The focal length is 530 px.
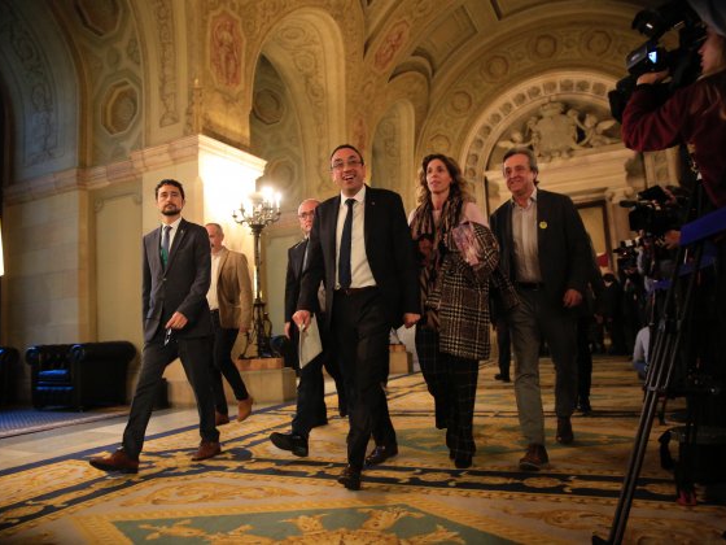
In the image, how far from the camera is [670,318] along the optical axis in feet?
5.08

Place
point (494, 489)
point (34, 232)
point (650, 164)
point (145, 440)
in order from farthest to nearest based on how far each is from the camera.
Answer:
1. point (650, 164)
2. point (34, 232)
3. point (145, 440)
4. point (494, 489)

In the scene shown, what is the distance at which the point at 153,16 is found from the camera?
274 inches

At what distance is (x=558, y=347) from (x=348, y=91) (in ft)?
26.3

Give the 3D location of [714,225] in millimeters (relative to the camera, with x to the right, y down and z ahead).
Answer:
(848, -114, 1275)

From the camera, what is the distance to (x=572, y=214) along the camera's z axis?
318 centimetres

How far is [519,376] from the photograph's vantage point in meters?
2.92

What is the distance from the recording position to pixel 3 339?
8178 millimetres

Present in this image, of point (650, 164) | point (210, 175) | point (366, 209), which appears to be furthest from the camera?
point (650, 164)

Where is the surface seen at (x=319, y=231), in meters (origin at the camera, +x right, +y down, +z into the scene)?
(-0.24, -0.23, 2.94)

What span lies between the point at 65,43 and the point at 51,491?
7.27 metres

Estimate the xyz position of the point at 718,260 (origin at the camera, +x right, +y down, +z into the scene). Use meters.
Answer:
(0.97, -0.03, 1.44)

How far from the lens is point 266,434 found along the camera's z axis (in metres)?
4.10

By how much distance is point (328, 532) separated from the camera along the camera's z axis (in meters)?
1.94

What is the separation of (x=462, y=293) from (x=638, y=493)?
3.84 ft

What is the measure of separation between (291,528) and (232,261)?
347cm

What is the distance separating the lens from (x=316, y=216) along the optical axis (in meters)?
2.98

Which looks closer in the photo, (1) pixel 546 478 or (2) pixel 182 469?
(1) pixel 546 478

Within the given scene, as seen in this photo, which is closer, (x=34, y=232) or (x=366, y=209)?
(x=366, y=209)

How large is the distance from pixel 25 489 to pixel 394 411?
2995mm

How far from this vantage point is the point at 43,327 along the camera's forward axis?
7804mm

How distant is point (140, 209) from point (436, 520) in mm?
6513

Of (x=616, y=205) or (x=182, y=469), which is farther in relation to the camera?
(x=616, y=205)
